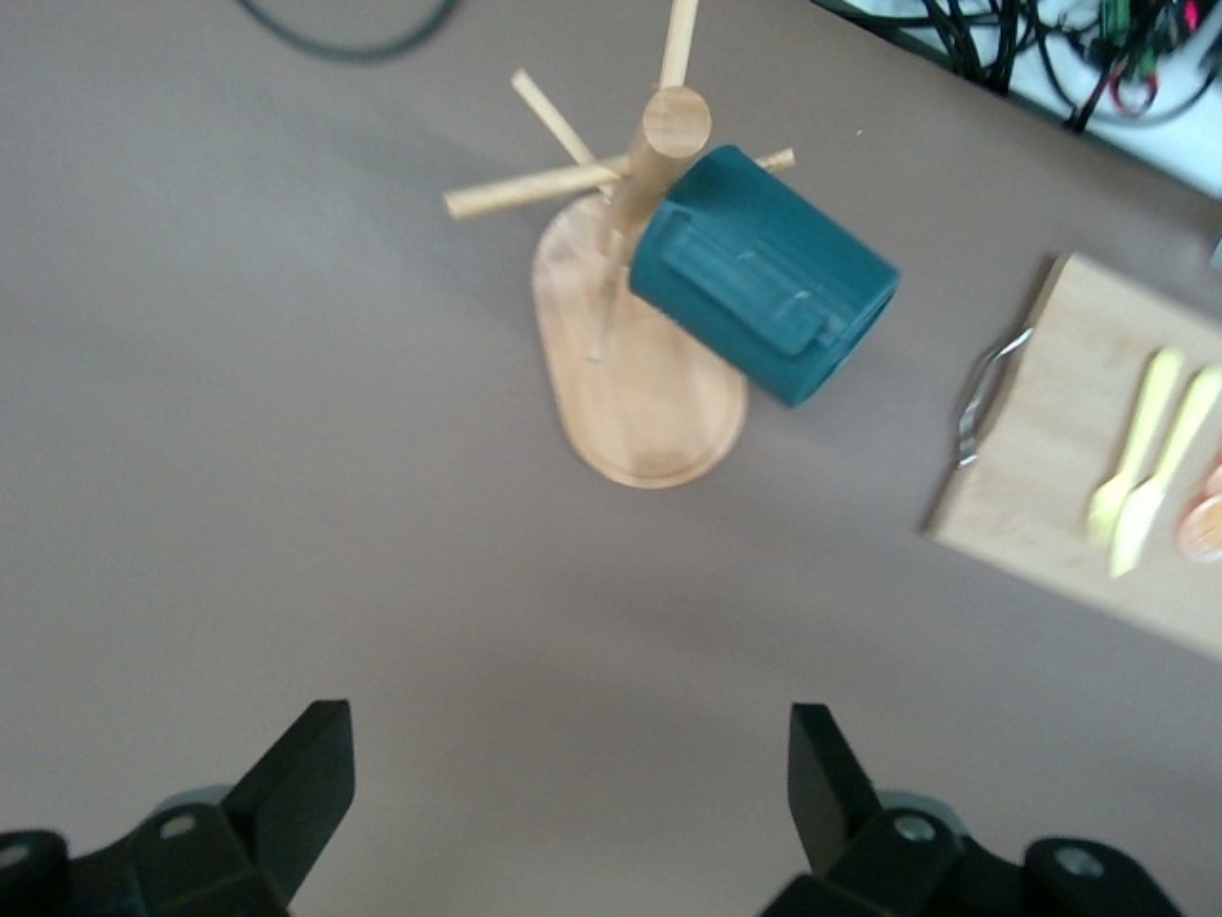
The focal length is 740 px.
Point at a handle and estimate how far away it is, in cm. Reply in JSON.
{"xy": [1169, 362], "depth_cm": 56.9}
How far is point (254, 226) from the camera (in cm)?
51.4
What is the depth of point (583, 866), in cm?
61.3
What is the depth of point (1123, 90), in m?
0.564
